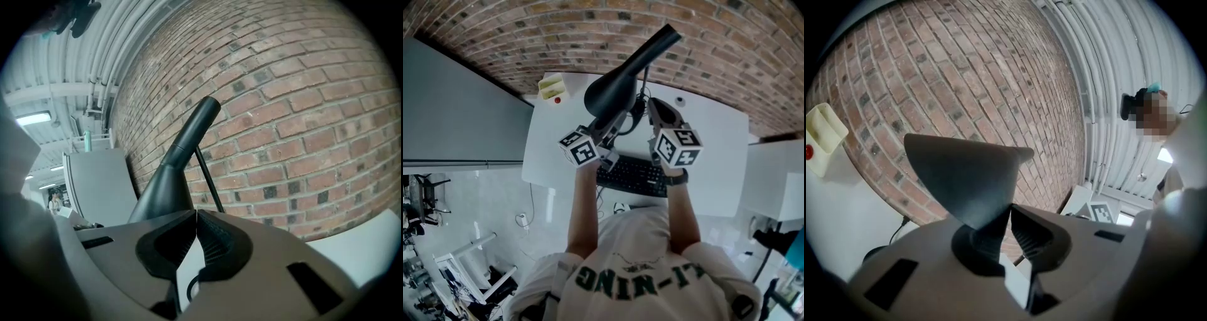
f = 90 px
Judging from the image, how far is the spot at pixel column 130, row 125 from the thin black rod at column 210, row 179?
92.1 cm

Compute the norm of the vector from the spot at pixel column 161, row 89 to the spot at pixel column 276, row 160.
62.1 cm

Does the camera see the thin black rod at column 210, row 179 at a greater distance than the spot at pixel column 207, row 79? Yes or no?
No

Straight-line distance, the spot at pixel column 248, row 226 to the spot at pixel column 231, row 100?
32.7 cm

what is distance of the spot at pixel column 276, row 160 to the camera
23.2 cm

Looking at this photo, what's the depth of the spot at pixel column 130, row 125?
71.9 cm

